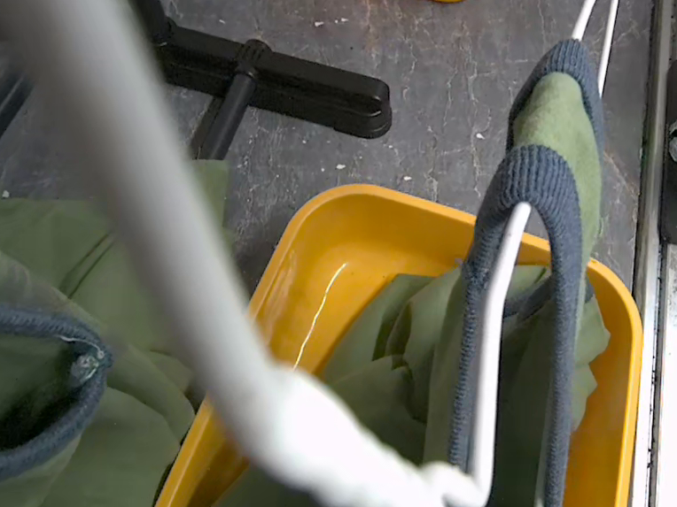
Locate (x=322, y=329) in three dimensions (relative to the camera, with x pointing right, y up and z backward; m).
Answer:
(-0.006, -0.051, -0.445)

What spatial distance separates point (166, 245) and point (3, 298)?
14.3 cm

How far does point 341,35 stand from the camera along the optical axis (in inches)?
22.70

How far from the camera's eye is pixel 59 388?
0.586 feet

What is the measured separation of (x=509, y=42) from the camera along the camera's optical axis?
569 mm

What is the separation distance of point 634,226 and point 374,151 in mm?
235

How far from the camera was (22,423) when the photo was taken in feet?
0.589

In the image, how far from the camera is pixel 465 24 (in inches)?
22.82

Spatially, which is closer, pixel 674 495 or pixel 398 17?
pixel 674 495

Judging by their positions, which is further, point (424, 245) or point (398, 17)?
point (398, 17)

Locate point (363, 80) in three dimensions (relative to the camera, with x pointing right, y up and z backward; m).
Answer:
(0.026, 0.134, -0.499)

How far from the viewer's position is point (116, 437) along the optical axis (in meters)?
0.318

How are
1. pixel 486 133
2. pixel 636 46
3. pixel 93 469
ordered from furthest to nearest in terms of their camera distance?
pixel 636 46
pixel 486 133
pixel 93 469

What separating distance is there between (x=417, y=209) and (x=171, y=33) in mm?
260

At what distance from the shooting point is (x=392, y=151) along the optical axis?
20.38 inches

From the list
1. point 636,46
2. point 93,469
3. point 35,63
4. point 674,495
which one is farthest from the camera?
point 636,46

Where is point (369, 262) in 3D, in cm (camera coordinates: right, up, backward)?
(2.8, -0.6, -45.7)

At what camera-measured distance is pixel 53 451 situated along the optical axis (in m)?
0.163

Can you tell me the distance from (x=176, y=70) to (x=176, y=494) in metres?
0.331

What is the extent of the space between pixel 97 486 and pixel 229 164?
263 millimetres

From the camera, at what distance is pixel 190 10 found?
23.33 inches

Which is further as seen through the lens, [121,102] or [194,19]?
[194,19]

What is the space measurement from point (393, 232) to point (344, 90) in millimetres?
131
